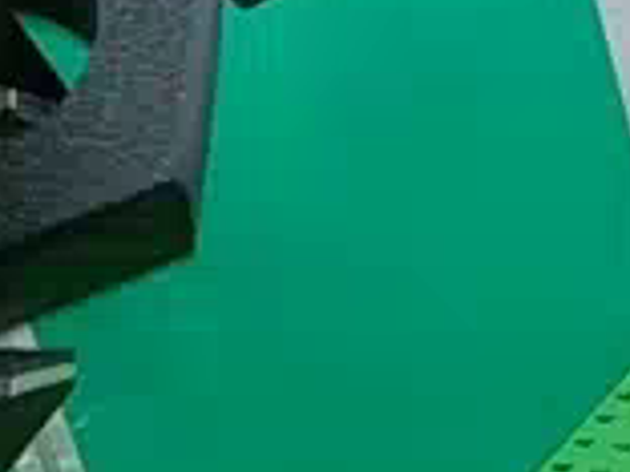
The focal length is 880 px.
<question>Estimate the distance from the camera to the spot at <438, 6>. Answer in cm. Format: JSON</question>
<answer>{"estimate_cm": 90.7}</answer>
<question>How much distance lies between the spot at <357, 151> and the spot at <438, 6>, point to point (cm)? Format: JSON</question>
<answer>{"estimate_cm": 20.4}</answer>
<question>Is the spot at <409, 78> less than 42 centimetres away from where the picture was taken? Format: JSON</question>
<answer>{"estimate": false}</answer>
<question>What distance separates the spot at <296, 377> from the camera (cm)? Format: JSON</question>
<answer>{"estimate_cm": 75.7}</answer>
